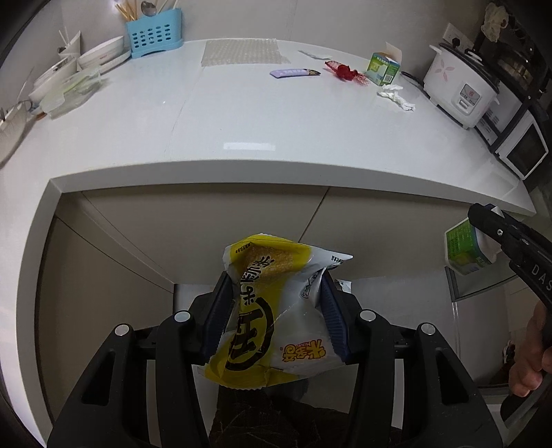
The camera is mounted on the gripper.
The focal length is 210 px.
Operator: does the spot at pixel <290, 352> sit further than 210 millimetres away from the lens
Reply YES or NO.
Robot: NO
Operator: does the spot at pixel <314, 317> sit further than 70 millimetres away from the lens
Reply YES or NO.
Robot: YES
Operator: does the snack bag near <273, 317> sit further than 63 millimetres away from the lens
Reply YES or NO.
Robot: YES
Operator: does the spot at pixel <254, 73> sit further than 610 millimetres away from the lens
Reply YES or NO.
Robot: NO
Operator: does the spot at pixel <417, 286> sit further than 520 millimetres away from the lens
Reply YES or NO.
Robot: YES
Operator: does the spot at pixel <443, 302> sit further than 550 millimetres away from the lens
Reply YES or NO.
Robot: YES
